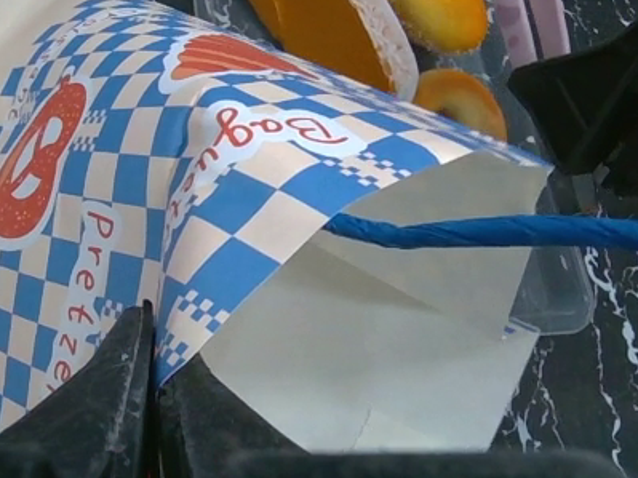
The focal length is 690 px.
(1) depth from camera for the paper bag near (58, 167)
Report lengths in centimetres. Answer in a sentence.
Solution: It's about 17.3cm away.
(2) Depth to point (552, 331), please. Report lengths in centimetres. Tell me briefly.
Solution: About 47.9cm.
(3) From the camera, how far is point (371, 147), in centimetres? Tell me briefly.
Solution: Roughly 14.0cm.
